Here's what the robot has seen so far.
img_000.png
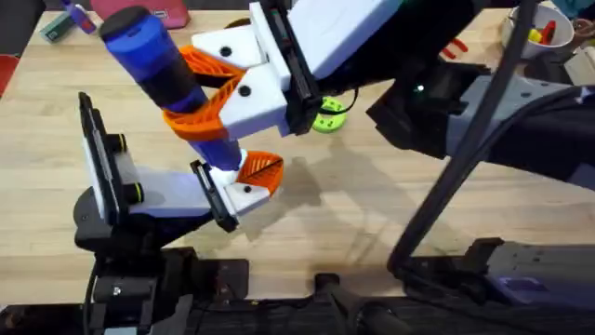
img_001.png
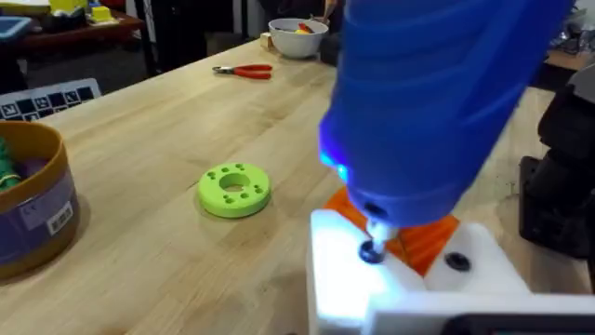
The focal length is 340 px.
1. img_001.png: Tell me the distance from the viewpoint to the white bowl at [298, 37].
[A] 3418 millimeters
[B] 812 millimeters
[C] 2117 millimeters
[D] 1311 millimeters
[B] 812 millimeters
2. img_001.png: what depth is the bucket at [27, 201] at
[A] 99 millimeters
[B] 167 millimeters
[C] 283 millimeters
[C] 283 millimeters
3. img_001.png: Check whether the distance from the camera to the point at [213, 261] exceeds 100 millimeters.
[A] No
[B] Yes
[B] Yes
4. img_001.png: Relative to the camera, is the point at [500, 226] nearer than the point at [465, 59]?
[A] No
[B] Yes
[A] No
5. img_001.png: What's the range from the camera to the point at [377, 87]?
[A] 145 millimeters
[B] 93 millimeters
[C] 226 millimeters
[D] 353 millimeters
[B] 93 millimeters
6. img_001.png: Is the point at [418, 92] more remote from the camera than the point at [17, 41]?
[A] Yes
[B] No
[B] No
